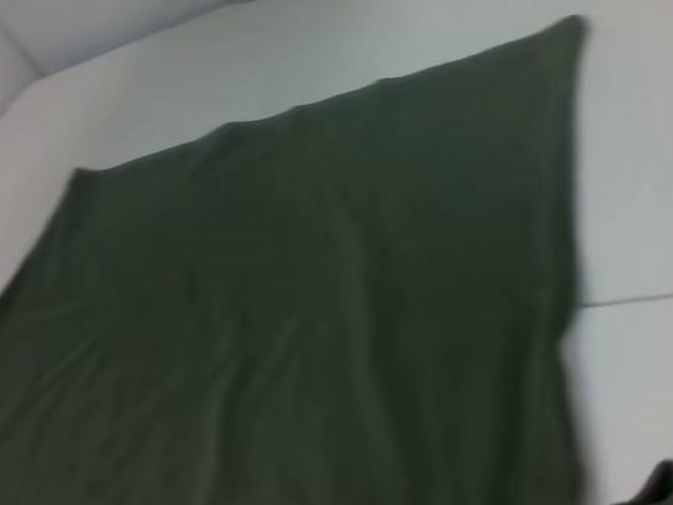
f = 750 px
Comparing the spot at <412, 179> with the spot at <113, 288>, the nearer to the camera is the spot at <412, 179>.
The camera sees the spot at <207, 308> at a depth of 531 millimetres.
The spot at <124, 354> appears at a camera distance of 538 millimetres.
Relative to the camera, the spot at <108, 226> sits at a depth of 695 millimetres.
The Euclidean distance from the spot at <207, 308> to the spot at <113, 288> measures 120 millimetres.
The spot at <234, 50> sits 871 millimetres from the camera.
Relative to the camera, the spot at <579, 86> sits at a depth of 511 millimetres.
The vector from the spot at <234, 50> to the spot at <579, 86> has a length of 471 millimetres.
